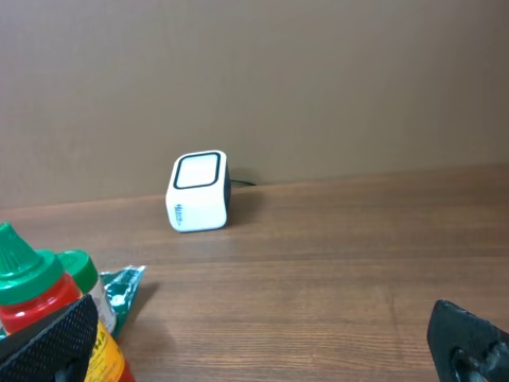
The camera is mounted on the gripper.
If the gripper sweeps from the far right of the camera view to the far left, does it pass the scanner before or after passing its current position? Answer in JSON.
Answer:
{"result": "after"}
Would shoving the bottle @ 28,287 rightward bring it closer to the middle of the picture? Answer in JSON.
Answer:
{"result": "yes"}
Knock the scanner into the bottle @ 28,287: which way does the bottle @ 28,287 go on camera, left or right? Answer in JSON.
Answer:
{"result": "left"}
Which fits the blank to make this false, farther from or closer to: 'the scanner is ___ the camera than the bottle @ 28,287'? Answer in JSON.
Answer:
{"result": "closer to"}
Moving straight from the camera at a steady speed, which of the scanner or the bottle @ 28,287 would be reached later? Answer in JSON.
Answer:
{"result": "the scanner"}
